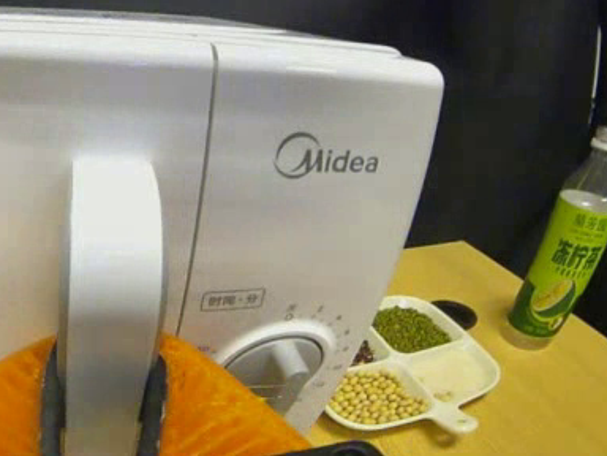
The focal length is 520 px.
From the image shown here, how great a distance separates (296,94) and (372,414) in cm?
25.6

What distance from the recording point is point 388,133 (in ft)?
0.466

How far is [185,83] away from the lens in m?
0.111

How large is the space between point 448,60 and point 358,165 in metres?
0.587

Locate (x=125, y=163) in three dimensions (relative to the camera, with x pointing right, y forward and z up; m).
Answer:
(-0.042, 0.112, 0.017)

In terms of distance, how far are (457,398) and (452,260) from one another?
0.279m

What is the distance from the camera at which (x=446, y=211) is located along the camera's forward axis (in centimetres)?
75.6

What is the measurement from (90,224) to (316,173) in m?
0.063

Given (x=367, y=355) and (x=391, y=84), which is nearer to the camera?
(x=391, y=84)

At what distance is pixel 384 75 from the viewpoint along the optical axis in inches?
5.29

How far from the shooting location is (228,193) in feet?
0.424

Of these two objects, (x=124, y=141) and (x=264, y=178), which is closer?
(x=124, y=141)

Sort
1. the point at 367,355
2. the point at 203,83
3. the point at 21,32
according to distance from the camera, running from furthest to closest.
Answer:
the point at 367,355, the point at 203,83, the point at 21,32

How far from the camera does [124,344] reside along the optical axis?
0.108 meters

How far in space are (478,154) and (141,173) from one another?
28.03 inches

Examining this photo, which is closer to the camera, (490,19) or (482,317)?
(482,317)

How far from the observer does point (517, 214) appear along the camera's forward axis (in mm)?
852

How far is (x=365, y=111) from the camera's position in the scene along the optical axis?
135mm

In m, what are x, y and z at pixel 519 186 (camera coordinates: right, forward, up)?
(0.381, 0.826, 0.056)

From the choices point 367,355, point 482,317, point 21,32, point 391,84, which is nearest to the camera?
point 21,32

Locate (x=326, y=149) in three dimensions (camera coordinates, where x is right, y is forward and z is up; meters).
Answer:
(0.006, 0.135, 0.023)

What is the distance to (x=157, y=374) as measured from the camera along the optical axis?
11.8cm

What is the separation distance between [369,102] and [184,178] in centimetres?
5.5
